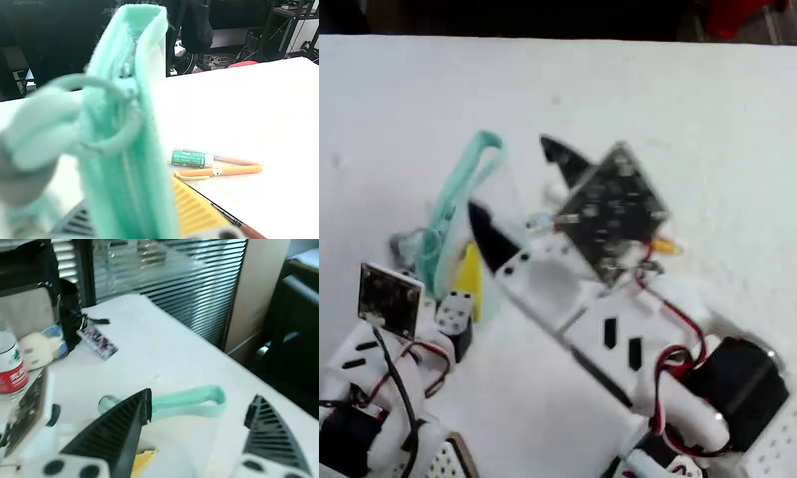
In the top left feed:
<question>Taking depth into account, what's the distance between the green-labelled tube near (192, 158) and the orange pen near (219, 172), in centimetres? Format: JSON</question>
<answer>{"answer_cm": 4.2}</answer>
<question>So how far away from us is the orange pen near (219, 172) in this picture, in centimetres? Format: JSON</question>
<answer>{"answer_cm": 32.1}</answer>
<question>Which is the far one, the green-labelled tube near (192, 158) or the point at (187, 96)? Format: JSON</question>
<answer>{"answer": "point at (187, 96)"}</answer>
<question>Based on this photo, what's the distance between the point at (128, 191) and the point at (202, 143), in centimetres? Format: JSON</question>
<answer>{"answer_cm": 27.7}</answer>
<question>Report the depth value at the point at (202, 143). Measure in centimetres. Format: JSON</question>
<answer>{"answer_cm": 36.8}</answer>
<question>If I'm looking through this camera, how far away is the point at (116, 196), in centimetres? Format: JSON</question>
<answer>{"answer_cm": 10.5}</answer>
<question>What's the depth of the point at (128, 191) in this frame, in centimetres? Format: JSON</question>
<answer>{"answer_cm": 10.4}</answer>
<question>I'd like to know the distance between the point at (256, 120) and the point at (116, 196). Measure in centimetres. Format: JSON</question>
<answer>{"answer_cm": 37.0}</answer>
